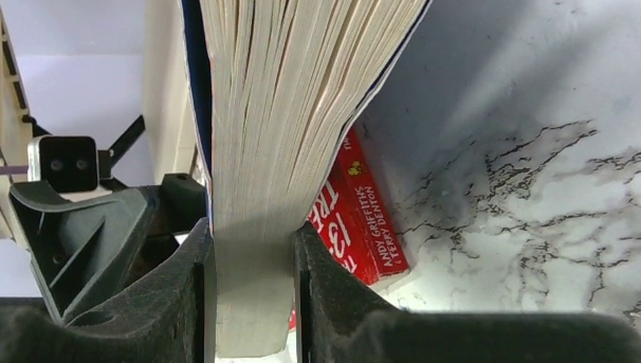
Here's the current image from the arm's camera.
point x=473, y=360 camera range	3.7 cm
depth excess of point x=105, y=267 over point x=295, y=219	8.2 cm
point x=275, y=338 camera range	16.3 cm
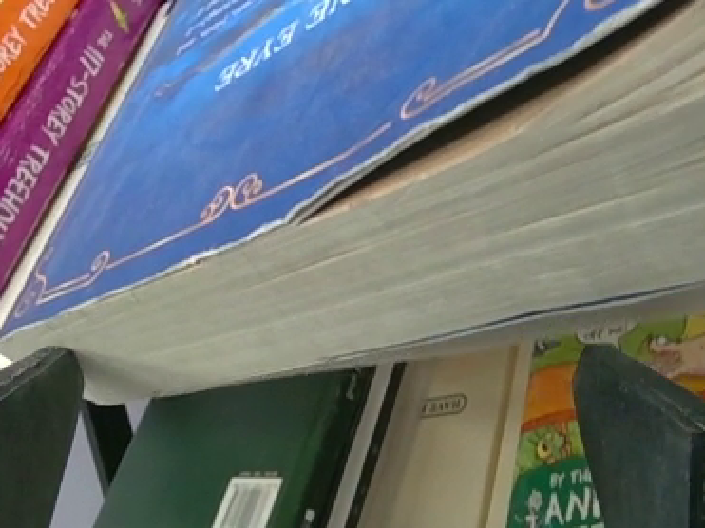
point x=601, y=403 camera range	13.3 cm
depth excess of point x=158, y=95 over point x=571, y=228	8.2 cm
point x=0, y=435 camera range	11.5 cm
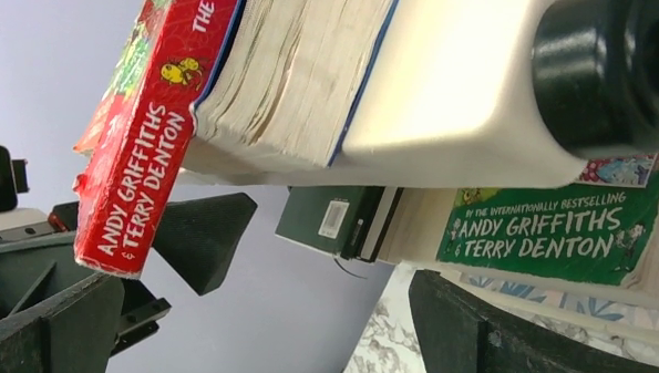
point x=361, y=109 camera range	11.3 cm
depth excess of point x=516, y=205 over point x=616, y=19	19.5 cm
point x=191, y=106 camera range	10.8 cm
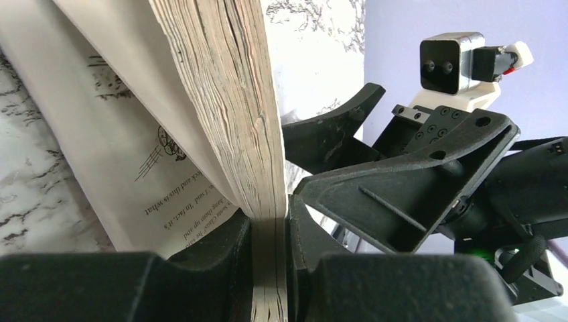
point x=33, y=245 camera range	11.5 cm
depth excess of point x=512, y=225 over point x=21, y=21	13.6 cm
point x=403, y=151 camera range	20.5 cm
